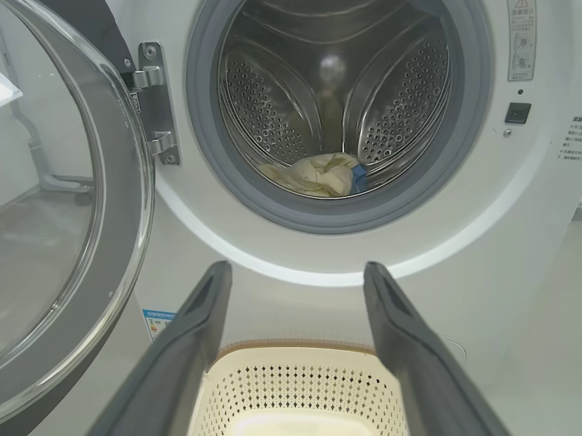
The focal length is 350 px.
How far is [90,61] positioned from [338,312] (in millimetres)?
415

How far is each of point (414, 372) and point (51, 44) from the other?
0.896 feet

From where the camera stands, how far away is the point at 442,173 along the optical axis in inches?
15.40

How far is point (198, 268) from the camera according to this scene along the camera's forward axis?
483 mm

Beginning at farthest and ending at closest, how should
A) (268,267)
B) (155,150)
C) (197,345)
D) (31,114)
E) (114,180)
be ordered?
(268,267)
(155,150)
(114,180)
(31,114)
(197,345)

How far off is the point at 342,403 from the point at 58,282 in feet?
1.403

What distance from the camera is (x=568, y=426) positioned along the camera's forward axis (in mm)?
511

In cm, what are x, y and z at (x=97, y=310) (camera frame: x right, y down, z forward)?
(-15.2, 7.3, 26.9)

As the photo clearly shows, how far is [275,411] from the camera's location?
1.729ft

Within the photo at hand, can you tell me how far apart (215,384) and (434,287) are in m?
0.324

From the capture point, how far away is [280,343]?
19.51 inches

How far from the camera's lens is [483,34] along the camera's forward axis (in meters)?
0.319

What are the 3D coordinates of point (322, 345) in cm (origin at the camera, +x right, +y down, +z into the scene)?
(4.5, 18.6, 49.6)

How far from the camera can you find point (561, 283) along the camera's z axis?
0.808 m

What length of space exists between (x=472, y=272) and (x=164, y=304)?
44.1 centimetres

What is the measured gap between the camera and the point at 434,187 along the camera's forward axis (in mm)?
400

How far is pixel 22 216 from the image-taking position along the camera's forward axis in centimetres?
24.8

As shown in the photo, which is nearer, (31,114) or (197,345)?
(197,345)

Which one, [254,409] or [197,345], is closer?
[197,345]

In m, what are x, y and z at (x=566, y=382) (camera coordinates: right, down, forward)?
(0.481, 0.288, 0.577)

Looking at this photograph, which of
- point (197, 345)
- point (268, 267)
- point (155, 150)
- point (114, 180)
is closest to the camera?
point (197, 345)

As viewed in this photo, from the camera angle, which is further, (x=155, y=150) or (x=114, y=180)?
(x=155, y=150)

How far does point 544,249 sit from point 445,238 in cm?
11.4
